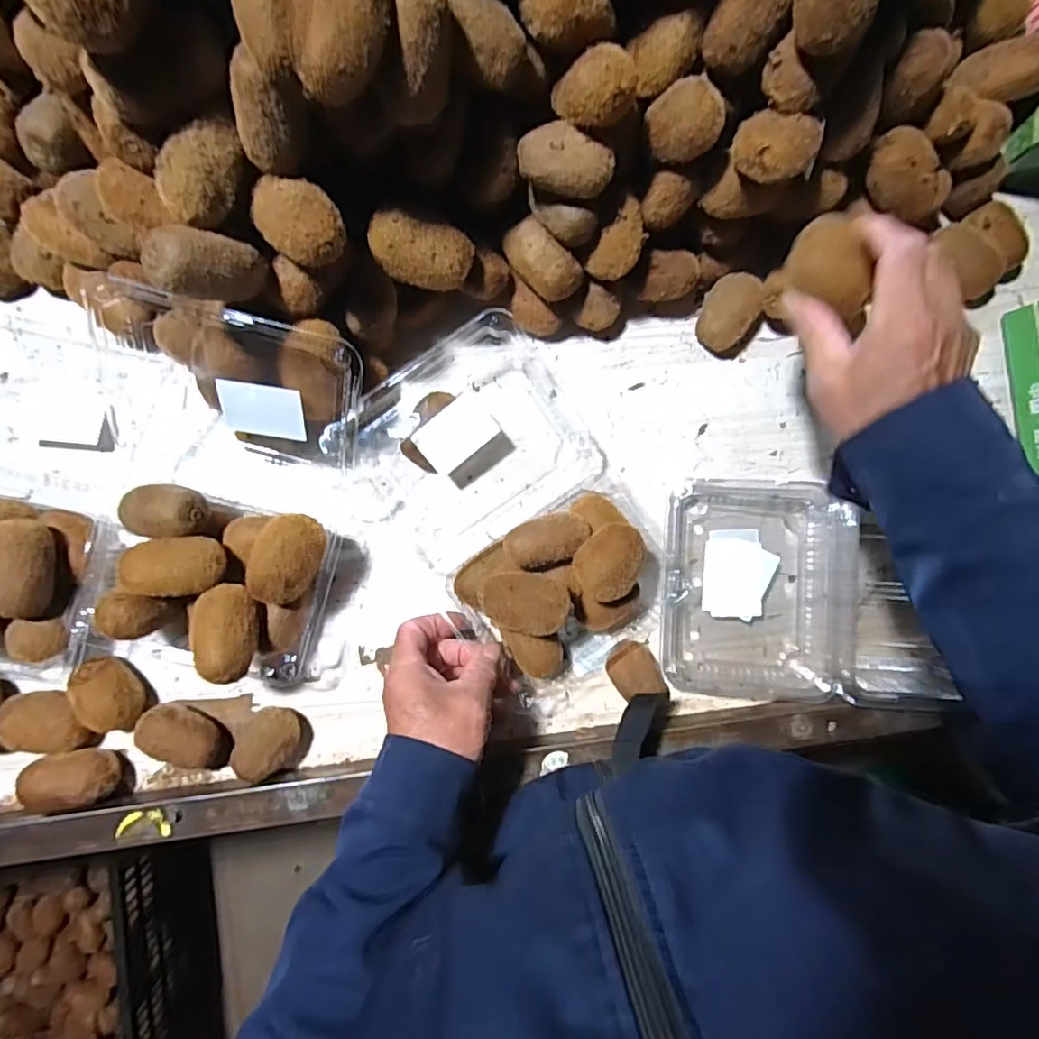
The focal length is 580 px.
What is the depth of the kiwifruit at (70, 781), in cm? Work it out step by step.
Opposite edges: (15, 792), (125, 771)
True size ≈ 8.3 cm
Size in the image = √((125 - 15)² + (792 - 771)²) = 112 px
Depth = focal length × true size / size in the image = 580 × 8.3 / 112 = 43.0 cm
